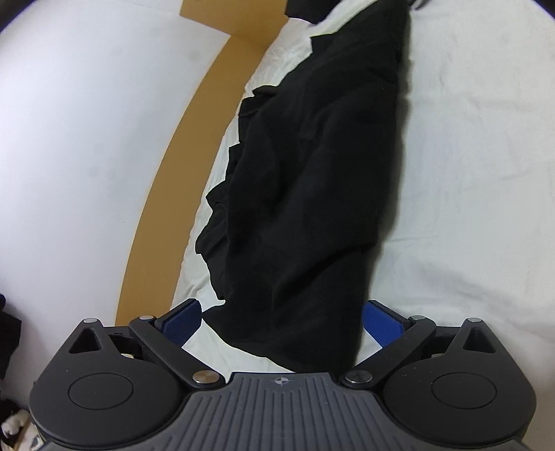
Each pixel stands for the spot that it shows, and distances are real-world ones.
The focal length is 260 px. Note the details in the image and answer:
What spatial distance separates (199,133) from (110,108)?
0.465 metres

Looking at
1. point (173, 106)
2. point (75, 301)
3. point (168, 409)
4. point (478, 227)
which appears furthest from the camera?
point (173, 106)

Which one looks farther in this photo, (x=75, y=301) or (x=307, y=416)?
(x=75, y=301)

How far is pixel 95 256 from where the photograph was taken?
2.990ft

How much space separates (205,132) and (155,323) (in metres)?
1.165

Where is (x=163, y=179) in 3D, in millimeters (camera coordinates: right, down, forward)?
(-506, -234, 1035)

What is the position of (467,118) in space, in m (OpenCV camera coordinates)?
(0.123, -0.076, 0.127)

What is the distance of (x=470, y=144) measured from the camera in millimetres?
123

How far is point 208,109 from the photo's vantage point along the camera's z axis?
110.3 centimetres

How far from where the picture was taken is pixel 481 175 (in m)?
0.113

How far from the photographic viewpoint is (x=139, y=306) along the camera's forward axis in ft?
3.249

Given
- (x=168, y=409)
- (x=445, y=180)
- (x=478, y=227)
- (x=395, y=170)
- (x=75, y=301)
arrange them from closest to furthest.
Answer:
(x=168, y=409) < (x=478, y=227) < (x=445, y=180) < (x=395, y=170) < (x=75, y=301)

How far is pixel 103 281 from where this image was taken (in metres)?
0.928

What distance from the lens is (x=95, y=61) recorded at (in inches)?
32.23

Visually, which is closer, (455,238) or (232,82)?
(455,238)

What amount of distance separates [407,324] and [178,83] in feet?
4.352

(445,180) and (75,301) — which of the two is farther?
(75,301)

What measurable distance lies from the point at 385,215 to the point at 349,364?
105mm

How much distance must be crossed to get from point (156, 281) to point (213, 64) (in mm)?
1092

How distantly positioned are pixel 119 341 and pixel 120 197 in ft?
3.602

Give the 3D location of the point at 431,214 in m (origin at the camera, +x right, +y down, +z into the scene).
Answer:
(0.092, -0.012, 0.140)

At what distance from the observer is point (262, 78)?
0.909 meters

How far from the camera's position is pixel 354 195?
170 mm
